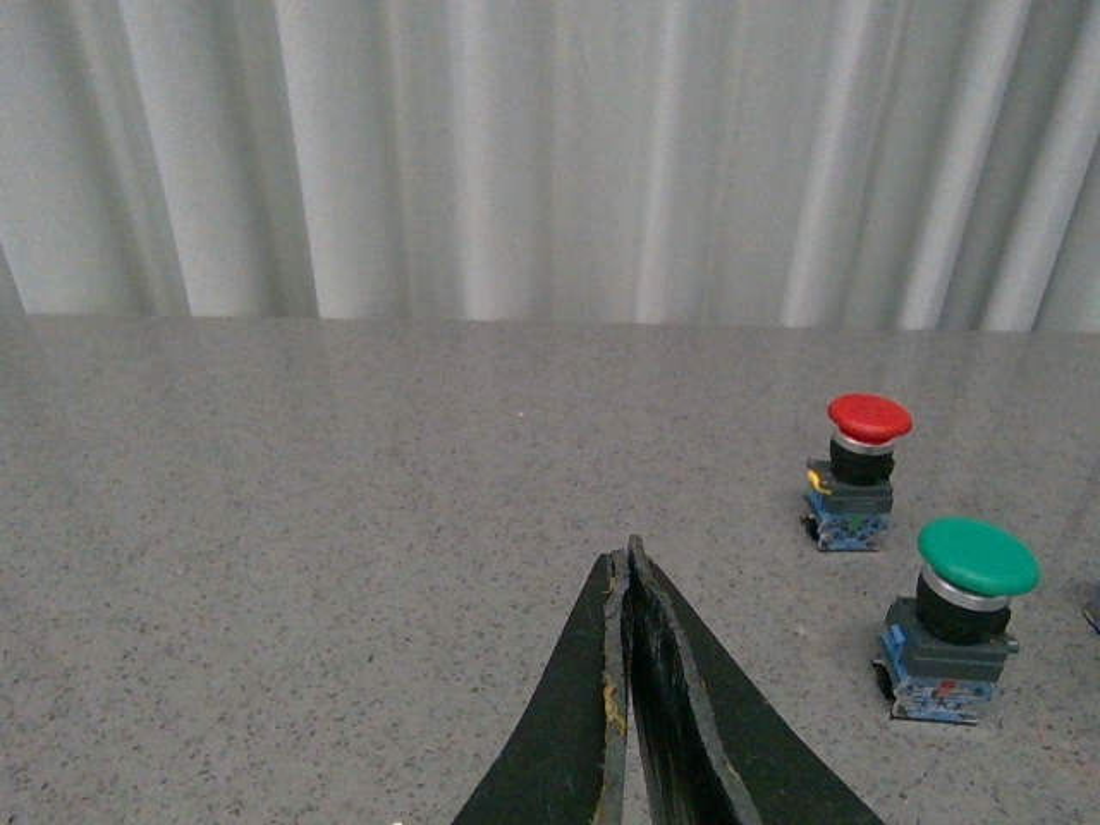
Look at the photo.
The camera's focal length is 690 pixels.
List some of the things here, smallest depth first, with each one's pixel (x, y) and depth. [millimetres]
- green push button: [983, 559]; 237 mm
- red push button: [875, 420]; 325 mm

